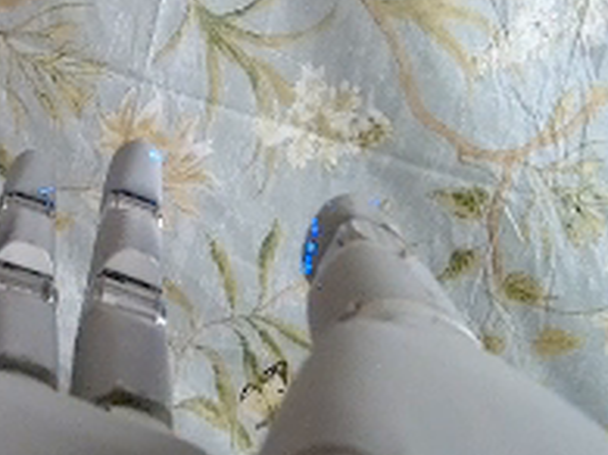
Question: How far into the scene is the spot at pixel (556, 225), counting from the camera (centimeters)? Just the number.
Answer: 65.4

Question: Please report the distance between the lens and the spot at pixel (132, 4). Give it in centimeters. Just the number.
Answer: 50.0

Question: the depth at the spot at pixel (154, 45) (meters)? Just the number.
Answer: 0.511

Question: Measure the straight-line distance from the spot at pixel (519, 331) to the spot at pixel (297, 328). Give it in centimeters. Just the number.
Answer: 18.5

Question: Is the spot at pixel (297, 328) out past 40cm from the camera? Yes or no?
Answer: yes

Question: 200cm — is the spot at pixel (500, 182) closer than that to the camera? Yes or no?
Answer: yes

